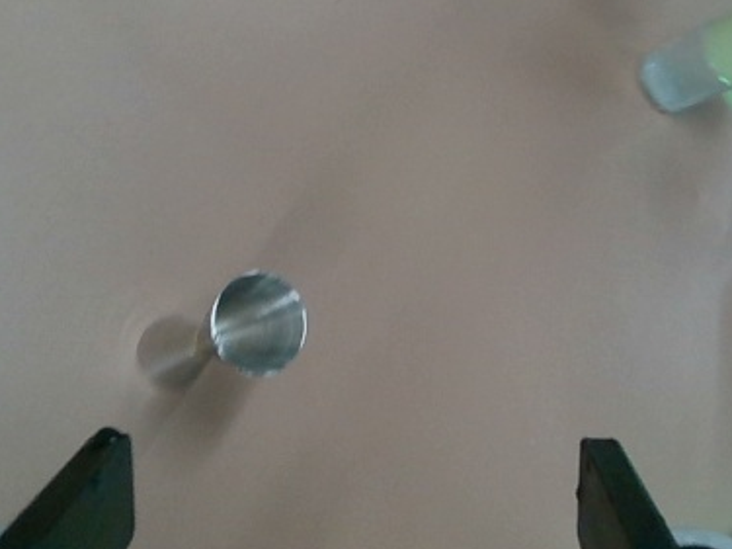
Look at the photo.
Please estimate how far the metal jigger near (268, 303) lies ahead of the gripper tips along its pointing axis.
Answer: Around 19.6 centimeters
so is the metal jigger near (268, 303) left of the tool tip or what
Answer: Yes
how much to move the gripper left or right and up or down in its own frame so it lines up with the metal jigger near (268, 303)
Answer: Left: 5.6 centimeters, down: 2.2 centimeters
